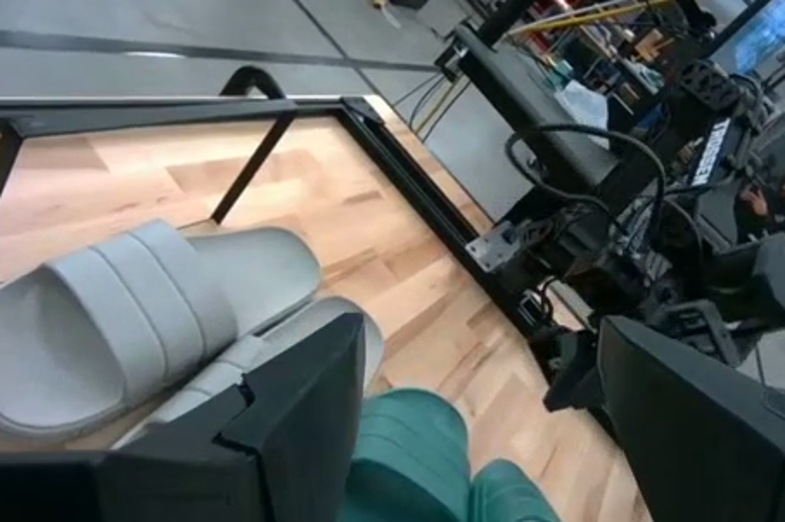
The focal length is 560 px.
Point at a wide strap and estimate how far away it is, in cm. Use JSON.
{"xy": [149, 336], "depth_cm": 32.6}
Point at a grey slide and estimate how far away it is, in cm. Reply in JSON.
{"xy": [101, 329], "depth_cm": 31.2}
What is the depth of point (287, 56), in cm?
297.2
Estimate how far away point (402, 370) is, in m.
0.59
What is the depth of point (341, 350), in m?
0.09
